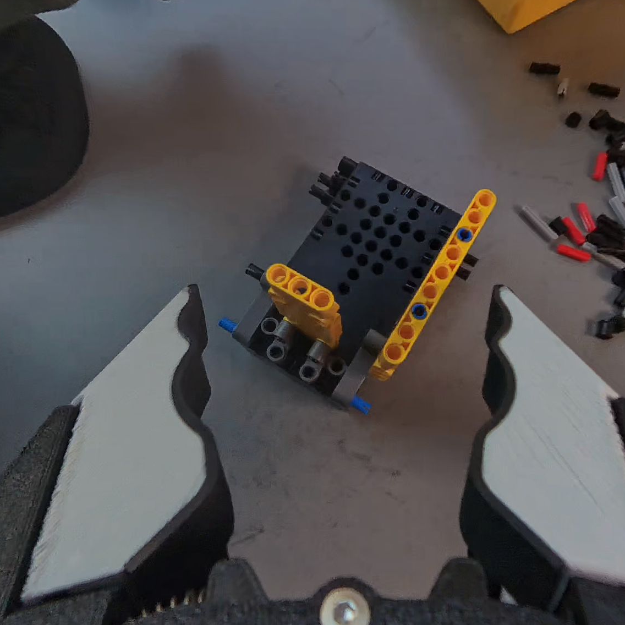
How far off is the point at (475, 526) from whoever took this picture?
approximately 7.0cm
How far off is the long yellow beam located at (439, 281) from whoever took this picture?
approximately 14.5cm
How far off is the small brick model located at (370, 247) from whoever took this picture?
approximately 20.7cm
